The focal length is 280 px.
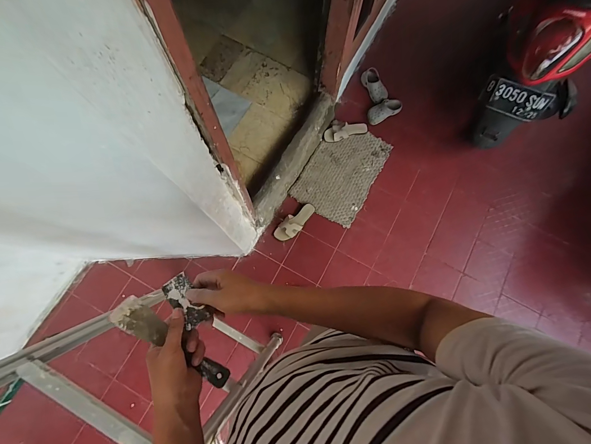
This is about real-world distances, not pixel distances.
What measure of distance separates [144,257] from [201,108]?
1.168 meters

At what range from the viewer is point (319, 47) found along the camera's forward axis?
4.519 feet

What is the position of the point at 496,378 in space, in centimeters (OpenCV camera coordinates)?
(16.0, 12.4, 22.6)

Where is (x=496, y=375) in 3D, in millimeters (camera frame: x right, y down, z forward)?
(161, 122, 226)

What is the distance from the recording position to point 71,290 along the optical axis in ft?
4.464

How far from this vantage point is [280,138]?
5.105ft

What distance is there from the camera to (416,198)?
4.952ft

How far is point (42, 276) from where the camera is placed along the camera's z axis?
1261 mm

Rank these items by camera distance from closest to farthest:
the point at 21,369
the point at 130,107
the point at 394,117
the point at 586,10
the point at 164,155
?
the point at 130,107 < the point at 164,155 < the point at 21,369 < the point at 586,10 < the point at 394,117

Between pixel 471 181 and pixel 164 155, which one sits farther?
pixel 471 181

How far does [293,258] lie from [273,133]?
728 millimetres

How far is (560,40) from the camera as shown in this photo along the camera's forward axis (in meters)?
1.060

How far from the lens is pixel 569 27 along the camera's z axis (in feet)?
3.419

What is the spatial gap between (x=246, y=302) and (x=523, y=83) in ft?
4.625

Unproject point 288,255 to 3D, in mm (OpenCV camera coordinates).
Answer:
(-37, 170, 1433)

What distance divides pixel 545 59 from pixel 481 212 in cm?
69.7

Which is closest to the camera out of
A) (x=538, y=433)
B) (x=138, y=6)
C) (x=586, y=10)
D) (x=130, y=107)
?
(x=538, y=433)

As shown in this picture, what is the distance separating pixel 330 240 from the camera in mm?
1440

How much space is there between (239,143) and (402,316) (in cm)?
139.4

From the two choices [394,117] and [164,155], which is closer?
[164,155]

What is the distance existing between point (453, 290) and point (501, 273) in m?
0.270

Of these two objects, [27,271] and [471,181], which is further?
[471,181]

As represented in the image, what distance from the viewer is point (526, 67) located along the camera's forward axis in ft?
3.672
